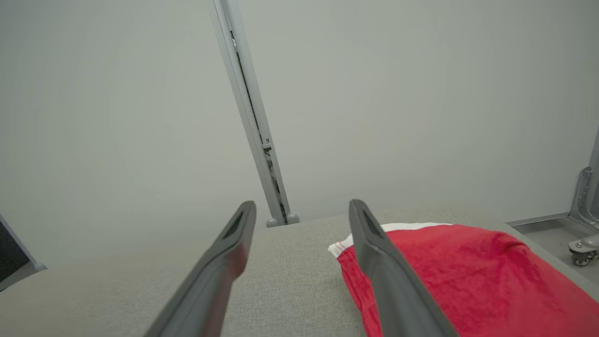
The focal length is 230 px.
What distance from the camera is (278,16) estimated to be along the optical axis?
0.58m

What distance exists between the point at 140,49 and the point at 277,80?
1.209ft

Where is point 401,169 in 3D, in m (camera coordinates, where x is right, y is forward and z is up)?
(0.311, 0.690, -0.008)

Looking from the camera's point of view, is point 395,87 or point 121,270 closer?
point 121,270

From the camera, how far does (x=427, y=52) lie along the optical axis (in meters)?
0.58

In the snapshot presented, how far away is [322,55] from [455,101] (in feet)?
1.24

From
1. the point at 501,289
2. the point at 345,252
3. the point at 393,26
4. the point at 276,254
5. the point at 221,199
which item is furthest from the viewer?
the point at 221,199

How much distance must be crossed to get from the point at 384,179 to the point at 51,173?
3.429ft

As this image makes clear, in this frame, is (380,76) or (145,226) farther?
(145,226)

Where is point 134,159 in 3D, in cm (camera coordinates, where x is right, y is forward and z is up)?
(-49.9, 69.1, 2.2)

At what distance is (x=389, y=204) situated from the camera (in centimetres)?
73.2

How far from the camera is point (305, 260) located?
1.122ft

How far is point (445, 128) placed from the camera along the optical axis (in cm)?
63.8

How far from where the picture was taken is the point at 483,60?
57.2 centimetres

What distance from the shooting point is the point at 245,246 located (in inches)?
3.20

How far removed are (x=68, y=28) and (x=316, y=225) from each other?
31.66 inches

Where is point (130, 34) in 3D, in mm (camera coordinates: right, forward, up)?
(-436, 581, 344)

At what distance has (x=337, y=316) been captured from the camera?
243 millimetres

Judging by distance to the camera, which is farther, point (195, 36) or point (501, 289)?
point (195, 36)

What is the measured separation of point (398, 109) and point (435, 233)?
1.576ft

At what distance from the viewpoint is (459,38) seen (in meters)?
0.56

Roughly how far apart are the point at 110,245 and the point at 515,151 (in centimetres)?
133.6

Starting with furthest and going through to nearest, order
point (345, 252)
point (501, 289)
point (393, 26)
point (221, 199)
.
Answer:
point (221, 199) > point (393, 26) > point (345, 252) > point (501, 289)
